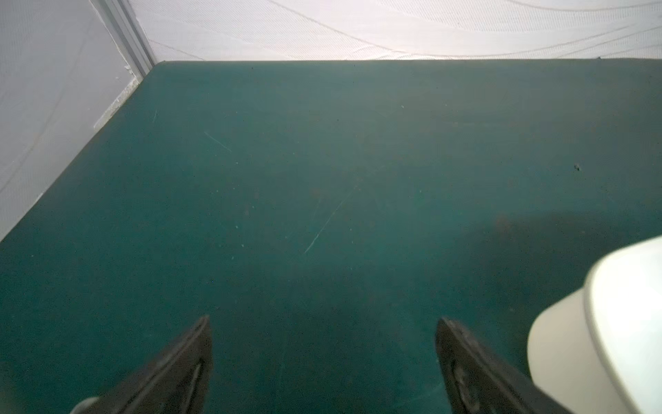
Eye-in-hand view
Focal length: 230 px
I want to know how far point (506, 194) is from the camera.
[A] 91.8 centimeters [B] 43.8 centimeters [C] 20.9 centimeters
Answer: C
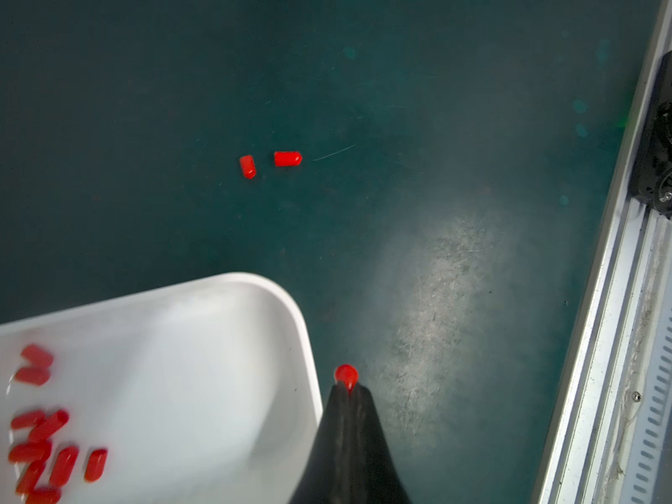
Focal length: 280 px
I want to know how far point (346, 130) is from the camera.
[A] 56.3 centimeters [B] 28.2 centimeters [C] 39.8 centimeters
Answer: B
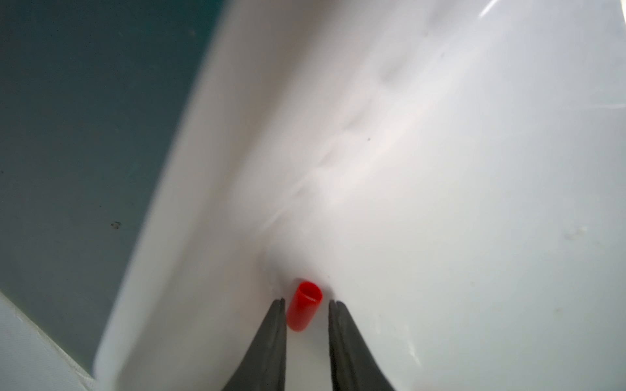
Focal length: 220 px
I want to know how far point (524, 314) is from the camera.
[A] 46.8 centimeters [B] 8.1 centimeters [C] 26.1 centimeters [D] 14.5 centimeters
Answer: B
